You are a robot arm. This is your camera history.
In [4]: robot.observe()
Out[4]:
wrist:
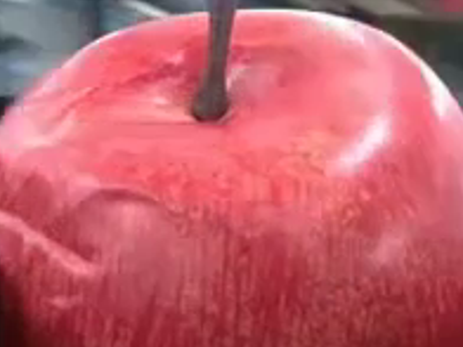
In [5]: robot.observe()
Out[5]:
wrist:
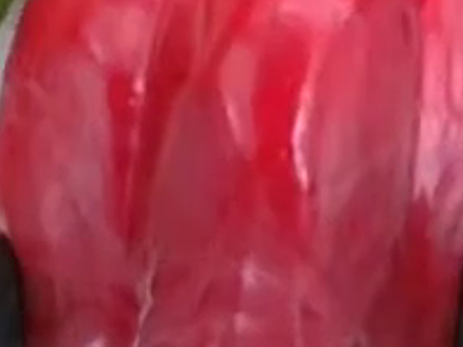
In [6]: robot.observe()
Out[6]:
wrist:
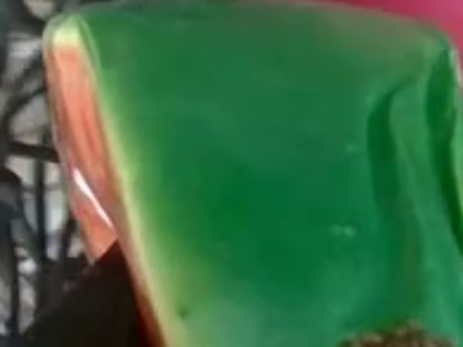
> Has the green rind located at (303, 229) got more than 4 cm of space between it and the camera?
yes
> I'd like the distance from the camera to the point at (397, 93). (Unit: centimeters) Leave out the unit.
8.4
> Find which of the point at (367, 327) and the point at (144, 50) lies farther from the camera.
point at (144, 50)
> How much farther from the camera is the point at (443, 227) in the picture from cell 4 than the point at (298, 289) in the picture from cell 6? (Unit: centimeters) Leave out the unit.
2.2
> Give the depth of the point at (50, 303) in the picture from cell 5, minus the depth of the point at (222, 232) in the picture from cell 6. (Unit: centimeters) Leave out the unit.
2.0
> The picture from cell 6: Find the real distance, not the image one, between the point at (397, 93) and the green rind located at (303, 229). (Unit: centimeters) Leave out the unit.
2.0
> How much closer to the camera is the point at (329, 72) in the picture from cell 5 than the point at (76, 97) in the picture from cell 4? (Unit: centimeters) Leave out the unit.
2.3
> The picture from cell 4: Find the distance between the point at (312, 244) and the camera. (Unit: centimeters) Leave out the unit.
8.7
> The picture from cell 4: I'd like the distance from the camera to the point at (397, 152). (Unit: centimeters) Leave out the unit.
9.3
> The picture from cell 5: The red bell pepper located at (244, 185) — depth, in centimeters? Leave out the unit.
8.2
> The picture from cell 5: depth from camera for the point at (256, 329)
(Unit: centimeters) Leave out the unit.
8.6
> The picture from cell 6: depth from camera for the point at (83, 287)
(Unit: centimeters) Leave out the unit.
8.5
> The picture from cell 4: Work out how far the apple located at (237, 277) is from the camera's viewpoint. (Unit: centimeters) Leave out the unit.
8.6
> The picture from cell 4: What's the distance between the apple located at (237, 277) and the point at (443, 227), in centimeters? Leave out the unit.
2.6
